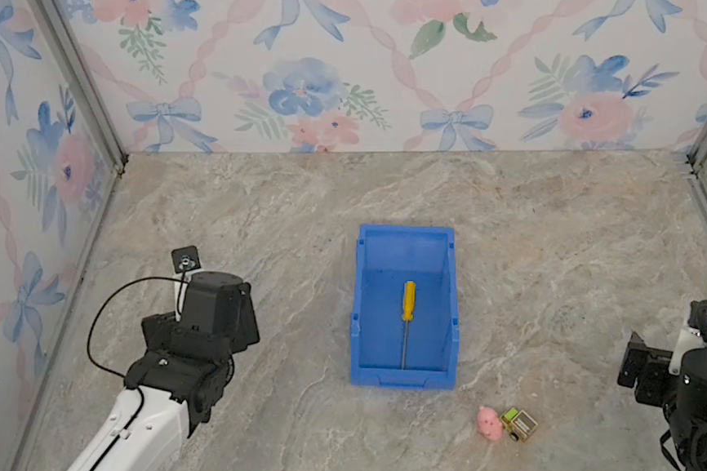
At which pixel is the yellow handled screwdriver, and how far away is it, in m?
(411, 292), 1.010 m
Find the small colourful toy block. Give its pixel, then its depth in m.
(518, 426), 0.852 m
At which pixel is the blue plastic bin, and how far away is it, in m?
(386, 351), 0.952 m
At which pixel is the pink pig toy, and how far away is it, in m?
(488, 423), 0.861 m
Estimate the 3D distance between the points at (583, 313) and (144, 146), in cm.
90.6
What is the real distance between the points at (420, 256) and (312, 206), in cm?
22.8
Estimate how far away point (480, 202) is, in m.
1.156
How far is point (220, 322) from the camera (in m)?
0.658
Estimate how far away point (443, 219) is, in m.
1.129
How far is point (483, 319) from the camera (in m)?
0.999
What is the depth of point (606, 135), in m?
1.226
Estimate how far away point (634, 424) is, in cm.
89.3
